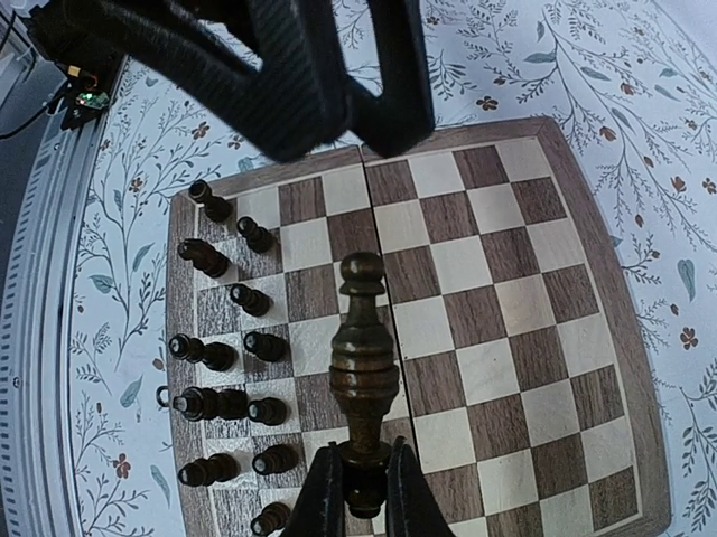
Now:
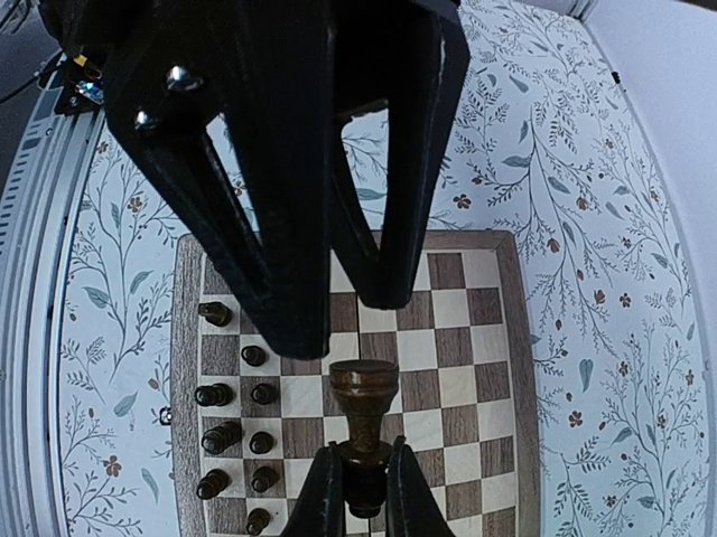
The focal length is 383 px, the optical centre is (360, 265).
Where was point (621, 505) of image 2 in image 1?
out of view
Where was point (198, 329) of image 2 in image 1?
[194, 284]
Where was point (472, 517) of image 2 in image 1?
[574, 490]
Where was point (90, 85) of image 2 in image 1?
[89, 95]
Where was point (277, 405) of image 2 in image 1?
[287, 361]
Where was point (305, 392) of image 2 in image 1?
[321, 338]
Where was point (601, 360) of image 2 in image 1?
[701, 259]
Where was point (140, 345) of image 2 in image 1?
[143, 323]
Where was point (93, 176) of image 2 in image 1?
[97, 171]
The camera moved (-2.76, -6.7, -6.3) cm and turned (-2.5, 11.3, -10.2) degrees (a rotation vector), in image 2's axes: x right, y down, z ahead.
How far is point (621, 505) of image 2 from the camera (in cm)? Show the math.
Same point in image 1: out of view, so can't triangulate
Estimated depth: about 27.3 cm
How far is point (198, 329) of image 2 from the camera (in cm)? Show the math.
Same point in image 1: (194, 284)
Lens distortion: too large to triangulate
Estimated depth: about 26.6 cm
